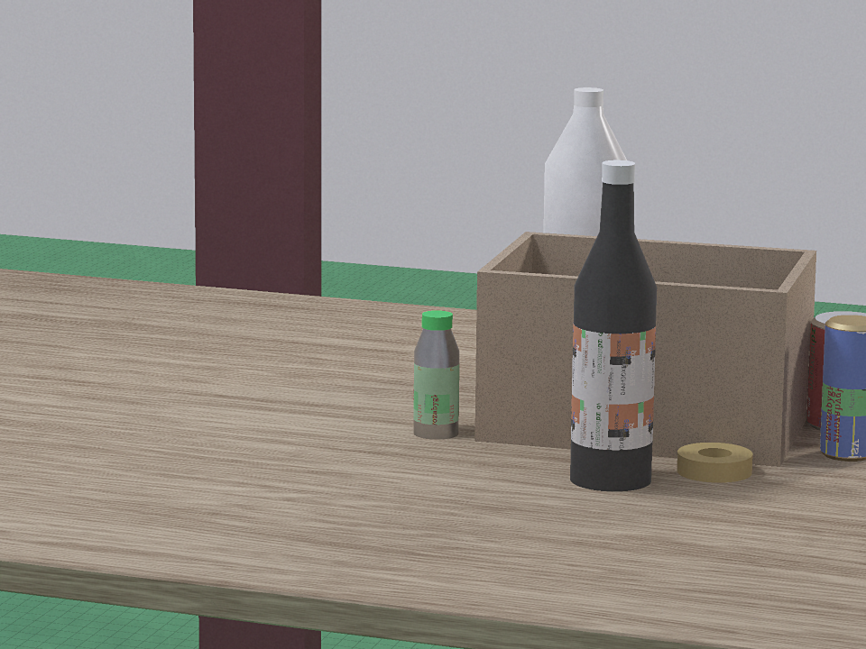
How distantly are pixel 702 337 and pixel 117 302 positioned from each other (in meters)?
0.902

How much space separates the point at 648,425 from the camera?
2.682m

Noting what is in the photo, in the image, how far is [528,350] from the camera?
2.804 meters

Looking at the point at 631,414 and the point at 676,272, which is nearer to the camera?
the point at 631,414

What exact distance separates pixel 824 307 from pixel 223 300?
4.164 metres

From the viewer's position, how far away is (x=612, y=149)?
2.989 meters

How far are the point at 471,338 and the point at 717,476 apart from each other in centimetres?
59.8

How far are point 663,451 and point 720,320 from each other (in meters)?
0.142

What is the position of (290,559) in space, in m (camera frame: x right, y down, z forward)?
(-0.121, 0.200, 2.475)

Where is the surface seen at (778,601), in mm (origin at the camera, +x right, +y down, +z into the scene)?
(283, 227, 2381)

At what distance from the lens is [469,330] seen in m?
3.286

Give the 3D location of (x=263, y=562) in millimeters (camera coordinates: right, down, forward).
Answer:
(-144, 202, 2468)

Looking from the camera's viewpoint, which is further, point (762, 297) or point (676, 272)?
point (676, 272)

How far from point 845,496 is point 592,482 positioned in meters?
0.233

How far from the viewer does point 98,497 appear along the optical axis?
2.646m

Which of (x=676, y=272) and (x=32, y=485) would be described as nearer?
(x=32, y=485)

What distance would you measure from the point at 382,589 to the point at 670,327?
1.631 feet

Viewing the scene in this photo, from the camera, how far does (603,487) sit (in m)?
2.678

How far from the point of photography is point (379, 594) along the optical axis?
7.835 ft

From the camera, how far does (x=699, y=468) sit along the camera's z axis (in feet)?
8.896

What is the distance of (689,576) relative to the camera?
244.2cm
